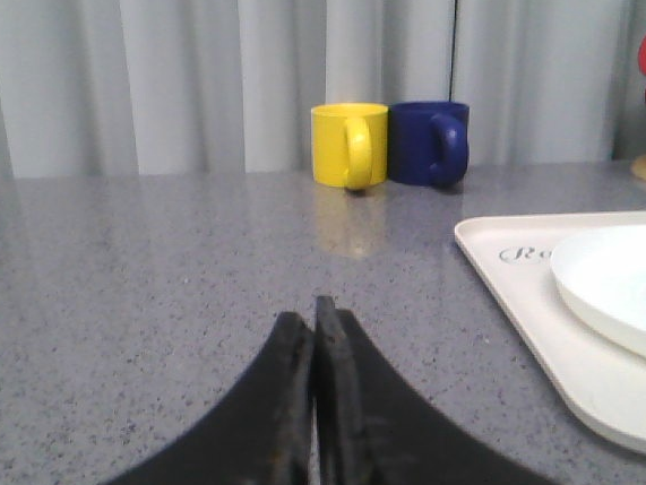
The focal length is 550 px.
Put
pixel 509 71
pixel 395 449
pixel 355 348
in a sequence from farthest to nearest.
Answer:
pixel 509 71 → pixel 355 348 → pixel 395 449

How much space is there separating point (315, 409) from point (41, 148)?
27.15 inches

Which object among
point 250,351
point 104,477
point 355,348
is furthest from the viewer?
point 250,351

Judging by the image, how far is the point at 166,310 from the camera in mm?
357

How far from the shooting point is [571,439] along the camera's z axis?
0.795ft

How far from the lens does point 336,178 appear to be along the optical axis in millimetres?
616

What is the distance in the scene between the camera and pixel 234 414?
0.257ft

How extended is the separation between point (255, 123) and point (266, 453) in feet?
2.103

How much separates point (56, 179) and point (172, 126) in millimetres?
165

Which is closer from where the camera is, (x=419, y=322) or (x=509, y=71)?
(x=419, y=322)

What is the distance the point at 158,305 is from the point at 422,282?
0.178 metres

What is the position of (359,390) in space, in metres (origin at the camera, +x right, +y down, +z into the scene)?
(0.005, 0.022, 0.084)

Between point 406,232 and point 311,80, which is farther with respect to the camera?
point 311,80

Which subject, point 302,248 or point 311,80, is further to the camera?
point 311,80

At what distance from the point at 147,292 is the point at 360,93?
398mm

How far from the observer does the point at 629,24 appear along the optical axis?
65.1cm

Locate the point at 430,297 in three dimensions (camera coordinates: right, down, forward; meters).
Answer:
(0.070, 0.036, 0.364)

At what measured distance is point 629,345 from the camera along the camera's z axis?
0.293 meters

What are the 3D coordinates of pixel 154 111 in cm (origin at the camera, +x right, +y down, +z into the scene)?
(-20.7, -16.1, 67.4)

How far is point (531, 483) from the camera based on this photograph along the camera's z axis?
0.062m

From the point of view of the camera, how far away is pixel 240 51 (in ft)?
2.142

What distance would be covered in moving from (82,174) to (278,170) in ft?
0.847

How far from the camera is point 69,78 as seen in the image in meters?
0.674
